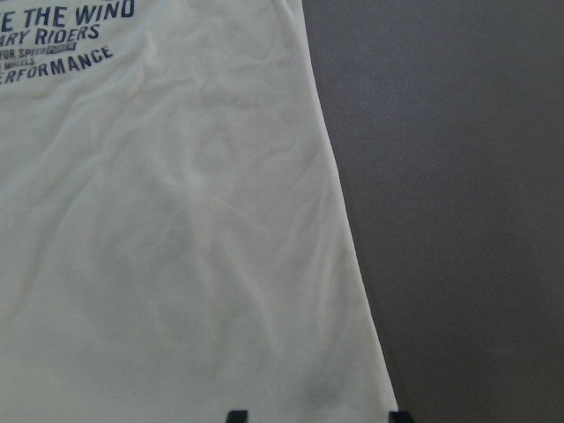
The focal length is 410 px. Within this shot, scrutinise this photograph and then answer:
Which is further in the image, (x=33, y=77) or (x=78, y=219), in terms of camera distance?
(x=33, y=77)

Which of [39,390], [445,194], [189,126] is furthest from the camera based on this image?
[189,126]

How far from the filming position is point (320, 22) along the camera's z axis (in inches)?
9.99

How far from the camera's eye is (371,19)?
0.828 ft

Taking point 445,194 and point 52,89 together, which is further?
point 52,89

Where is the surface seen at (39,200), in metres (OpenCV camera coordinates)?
(-0.128, -0.005, 0.213)

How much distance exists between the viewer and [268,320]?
184 millimetres

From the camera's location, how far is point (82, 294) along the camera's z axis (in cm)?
19.3

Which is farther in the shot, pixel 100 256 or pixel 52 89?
pixel 52 89

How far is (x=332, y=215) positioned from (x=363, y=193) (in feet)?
0.068

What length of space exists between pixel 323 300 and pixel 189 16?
0.198 m

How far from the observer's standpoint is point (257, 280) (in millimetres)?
191

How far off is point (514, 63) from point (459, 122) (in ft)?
0.177

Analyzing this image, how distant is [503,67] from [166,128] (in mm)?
195

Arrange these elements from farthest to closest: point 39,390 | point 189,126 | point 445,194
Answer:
point 189,126, point 445,194, point 39,390

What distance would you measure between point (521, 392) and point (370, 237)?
90 millimetres

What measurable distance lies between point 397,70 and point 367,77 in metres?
0.019

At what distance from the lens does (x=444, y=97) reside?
0.748 ft

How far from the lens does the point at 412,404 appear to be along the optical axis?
17.0 centimetres

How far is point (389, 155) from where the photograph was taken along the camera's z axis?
21.6 cm

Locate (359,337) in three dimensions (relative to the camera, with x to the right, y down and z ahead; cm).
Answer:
(3.4, 5.6, 18.0)

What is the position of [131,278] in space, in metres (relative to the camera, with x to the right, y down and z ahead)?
(-0.072, 0.033, 0.195)

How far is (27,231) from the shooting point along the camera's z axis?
0.207 m
